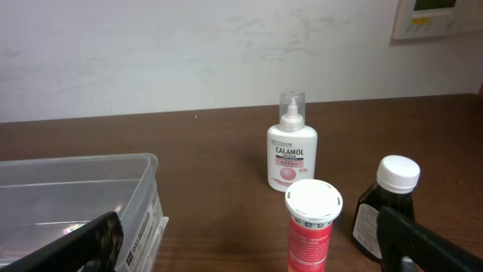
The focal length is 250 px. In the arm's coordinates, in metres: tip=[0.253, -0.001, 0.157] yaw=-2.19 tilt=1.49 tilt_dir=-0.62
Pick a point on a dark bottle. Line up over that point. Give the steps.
Dark bottle: at (388, 193)
Going straight down, the gripper lands: below the picture
Error right in the picture ~ 0.125 m
Error up in the picture ~ 0.095 m
Picture right, in the arm's axes = (cos(yaw), sin(yaw)) = (cos(-2.19), sin(-2.19)) = (-0.580, -0.814)
Picture up, in the arm's axes = (-sin(yaw), cos(yaw)) = (0.814, -0.580)
Move = error right * picture right + error up * picture up = 0.125 * (-0.580, -0.814) + 0.095 * (0.814, -0.580) = (0.005, -0.157) m
Target = tip + move = (0.253, -0.001) + (0.005, -0.157) = (0.258, -0.158) m
Length of the move = sqrt(0.005**2 + (-0.157)**2) = 0.157 m
Lined up before moving (within 0.02 m)? 0.157 >= 0.02, so no
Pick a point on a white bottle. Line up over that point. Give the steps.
White bottle: at (290, 136)
Going straight down, the gripper lands: below the picture
Error right in the picture ~ 0.057 m
Error up in the picture ~ 0.194 m
Picture right, in the arm's axes = (cos(yaw), sin(yaw)) = (cos(-2.19), sin(-2.19)) = (-0.580, -0.814)
Picture up, in the arm's axes = (-sin(yaw), cos(yaw)) = (0.814, -0.580)
Move = error right * picture right + error up * picture up = 0.057 * (-0.580, -0.814) + 0.194 * (0.814, -0.580) = (0.125, -0.159) m
Target = tip + move = (0.253, -0.001) + (0.125, -0.159) = (0.378, -0.160) m
Length of the move = sqrt(0.125**2 + (-0.159)**2) = 0.202 m
Lined up before moving (within 0.02 m)? 0.202 >= 0.02, so no
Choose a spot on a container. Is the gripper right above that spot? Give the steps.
Container: at (61, 191)
Going straight down, the gripper lands: below the picture
Error right in the picture ~ -0.227 m
Error up in the picture ~ 0.160 m
Picture right, in the arm's axes = (cos(yaw), sin(yaw)) = (cos(-2.19), sin(-2.19)) = (-0.580, -0.814)
Picture up, in the arm's axes = (-sin(yaw), cos(yaw)) = (0.814, -0.580)
Move = error right * picture right + error up * picture up = -0.227 * (-0.580, -0.814) + 0.160 * (0.814, -0.580) = (0.262, 0.092) m
Target = tip + move = (0.253, -0.001) + (0.262, 0.092) = (0.515, 0.091) m
Length of the move = sqrt(0.262**2 + 0.092**2) = 0.278 m
Lined up (within 0.02 m)? 0.278 >= 0.02, so no
